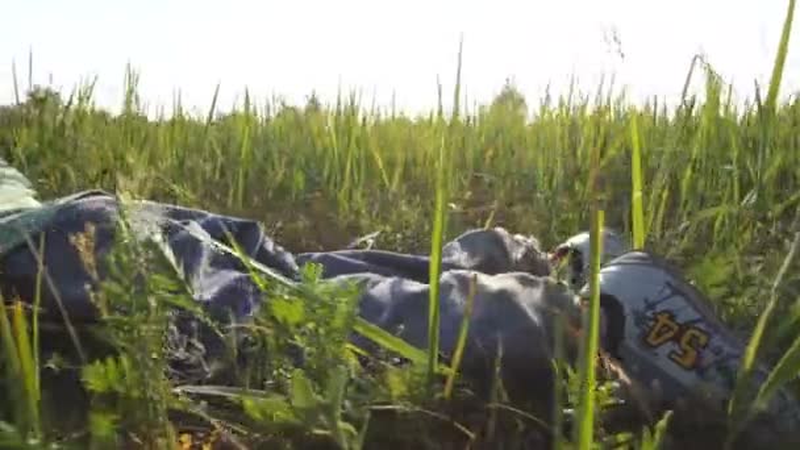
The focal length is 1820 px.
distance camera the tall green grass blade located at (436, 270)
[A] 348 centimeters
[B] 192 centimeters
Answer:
B
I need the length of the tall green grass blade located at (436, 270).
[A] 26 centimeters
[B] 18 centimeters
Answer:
A
